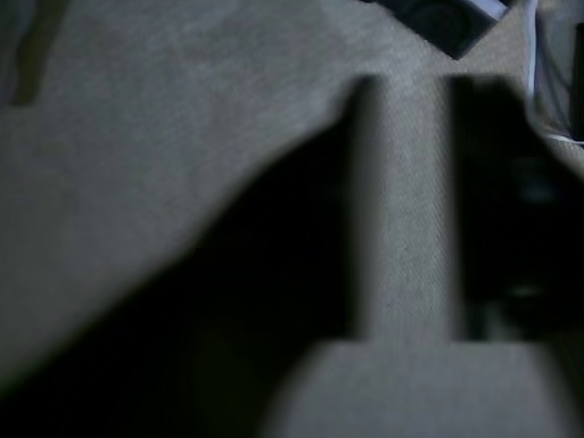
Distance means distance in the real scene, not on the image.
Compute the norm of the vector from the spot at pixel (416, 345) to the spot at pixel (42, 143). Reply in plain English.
The distance of the spot at pixel (416, 345) from the spot at pixel (42, 143) is about 549 mm.

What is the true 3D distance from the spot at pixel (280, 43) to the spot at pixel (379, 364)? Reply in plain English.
Taking depth into account, the spot at pixel (280, 43) and the spot at pixel (379, 364) are 465 mm apart.

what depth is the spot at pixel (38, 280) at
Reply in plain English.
Along the camera's viewing axis, the spot at pixel (38, 280) is 1013 mm out.

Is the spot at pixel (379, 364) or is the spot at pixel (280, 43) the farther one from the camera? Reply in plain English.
Of the spot at pixel (379, 364) and the spot at pixel (280, 43), the one farther from the camera is the spot at pixel (379, 364).

